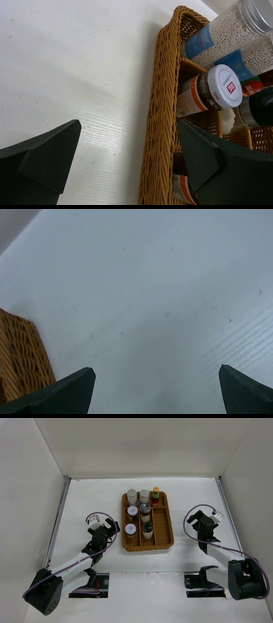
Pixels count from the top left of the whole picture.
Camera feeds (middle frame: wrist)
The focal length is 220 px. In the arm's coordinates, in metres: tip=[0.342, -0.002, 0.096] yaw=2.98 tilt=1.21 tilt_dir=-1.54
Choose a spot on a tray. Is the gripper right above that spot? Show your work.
Tray: pixel (14, 351)
Where the gripper would land: (193, 382)
Error right in the picture ≈ -0.204 m
Error up in the picture ≈ 0.044 m
Picture right, in the arm's axes = (cos(yaw), sin(yaw)) = (cos(2.98), sin(2.98)) = (-0.987, 0.161)
Picture up, in the arm's axes = (-sin(yaw), cos(yaw)) = (-0.161, -0.987)
Move = error right · picture right + error up · picture up = -0.204 · (-0.987, 0.161) + 0.044 · (-0.161, -0.987) = (0.194, -0.076) m
Target = tip + move = (0.342, -0.002) + (0.194, -0.076) = (0.536, -0.078) m
Distance to move = √(0.194² + (-0.076)²) = 0.208 m
Lined up (within 0.02 m)? 0.208 ≥ 0.02, so no
